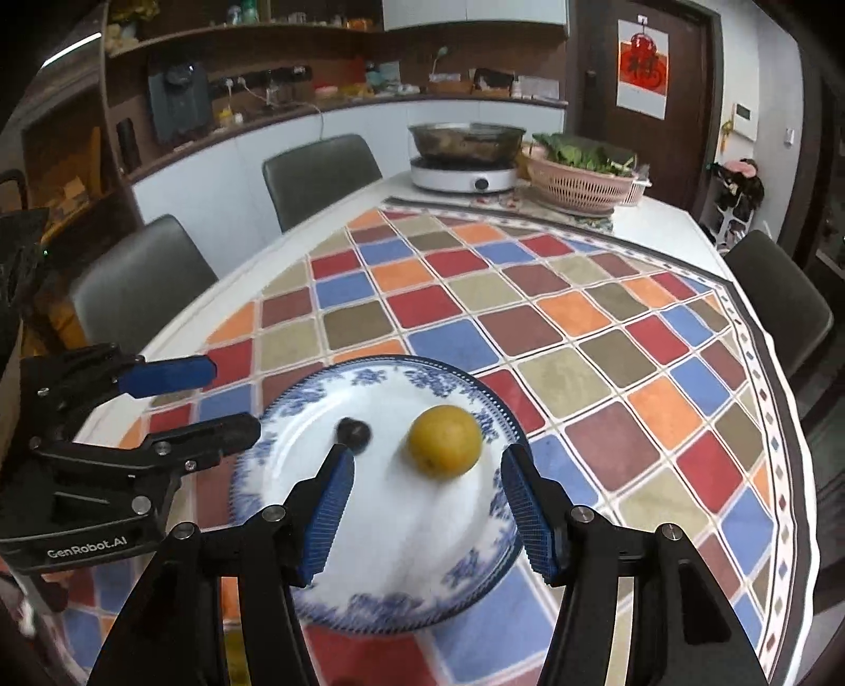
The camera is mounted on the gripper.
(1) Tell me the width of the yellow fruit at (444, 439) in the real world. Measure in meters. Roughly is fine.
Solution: 0.05m
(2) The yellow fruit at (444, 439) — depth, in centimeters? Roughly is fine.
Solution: Its depth is about 19cm.
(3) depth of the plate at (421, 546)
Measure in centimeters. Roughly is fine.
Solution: Depth: 18cm.
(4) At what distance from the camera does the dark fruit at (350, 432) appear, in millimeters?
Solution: Its depth is about 221mm.
